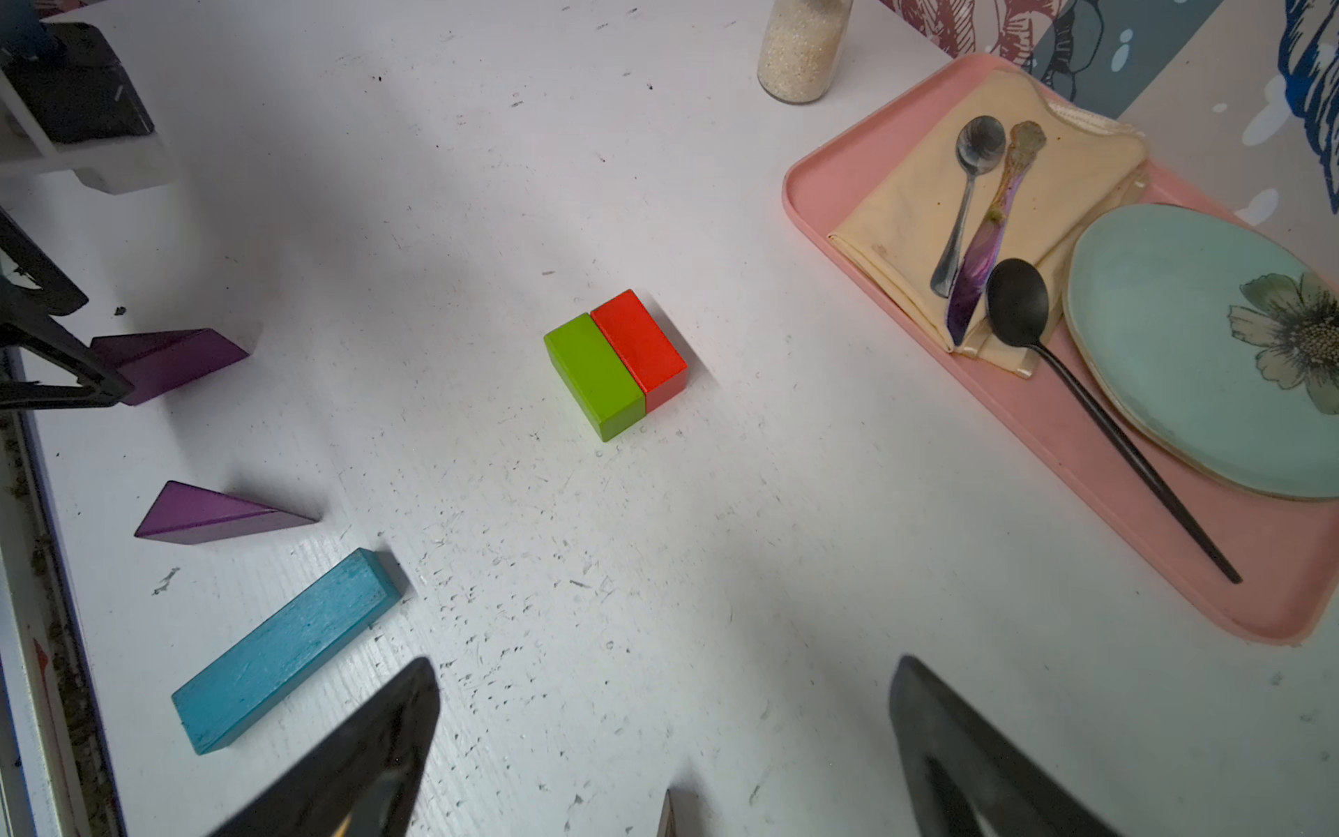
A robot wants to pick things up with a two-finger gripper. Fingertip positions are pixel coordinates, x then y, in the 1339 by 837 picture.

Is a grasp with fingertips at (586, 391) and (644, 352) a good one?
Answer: No

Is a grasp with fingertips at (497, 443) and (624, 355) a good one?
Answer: No

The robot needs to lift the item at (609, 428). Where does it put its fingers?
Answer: [[557, 414], [669, 331]]

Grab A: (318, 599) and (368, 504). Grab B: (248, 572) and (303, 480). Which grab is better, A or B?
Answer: B

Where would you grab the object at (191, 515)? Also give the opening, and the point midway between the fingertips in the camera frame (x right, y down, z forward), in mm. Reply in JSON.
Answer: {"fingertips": [[239, 559], [256, 473]], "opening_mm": 42, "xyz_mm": [-218, 49, 243]}

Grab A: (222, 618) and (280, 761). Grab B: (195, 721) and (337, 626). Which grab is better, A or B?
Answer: A

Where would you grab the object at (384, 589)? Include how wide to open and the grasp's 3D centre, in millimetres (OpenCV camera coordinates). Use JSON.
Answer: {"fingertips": [[278, 598], [328, 692]], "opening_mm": 52, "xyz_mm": [-176, 103, 226]}

